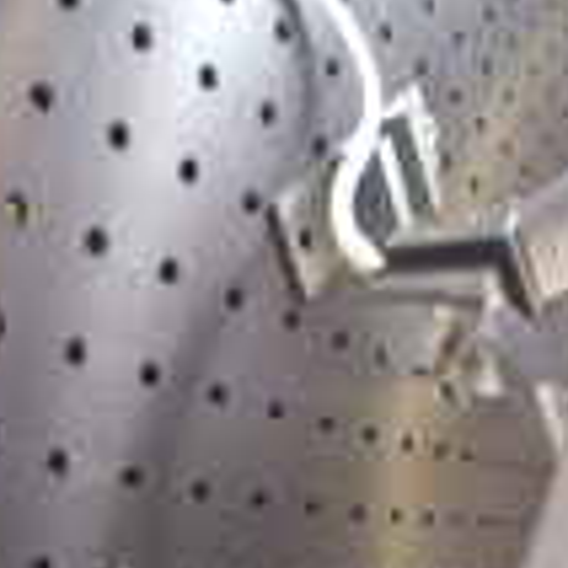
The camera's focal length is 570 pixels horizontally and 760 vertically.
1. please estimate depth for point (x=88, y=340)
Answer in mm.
154 mm
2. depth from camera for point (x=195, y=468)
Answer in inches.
7.0 in
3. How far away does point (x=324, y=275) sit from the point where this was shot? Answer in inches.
8.0 in
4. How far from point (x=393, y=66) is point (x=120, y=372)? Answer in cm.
14.8 cm
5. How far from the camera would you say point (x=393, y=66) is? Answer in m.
0.230 m
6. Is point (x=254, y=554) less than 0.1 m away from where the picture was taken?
No
